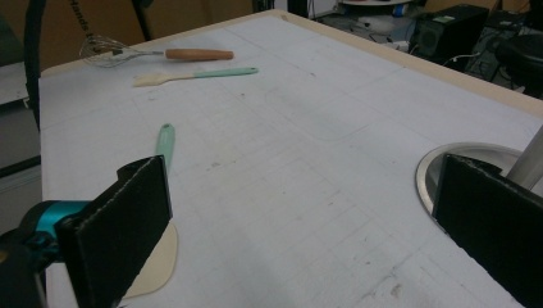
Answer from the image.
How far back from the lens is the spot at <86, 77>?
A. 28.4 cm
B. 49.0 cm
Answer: B. 49.0 cm
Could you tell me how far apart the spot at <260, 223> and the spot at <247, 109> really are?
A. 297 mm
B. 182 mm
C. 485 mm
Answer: B. 182 mm
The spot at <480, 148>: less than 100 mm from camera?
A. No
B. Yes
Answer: A. No
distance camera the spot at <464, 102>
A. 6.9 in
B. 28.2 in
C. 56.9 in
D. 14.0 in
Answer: D. 14.0 in
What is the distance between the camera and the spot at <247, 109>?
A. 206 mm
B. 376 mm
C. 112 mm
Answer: B. 376 mm
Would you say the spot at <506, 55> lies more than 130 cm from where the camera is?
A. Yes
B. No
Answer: B. No
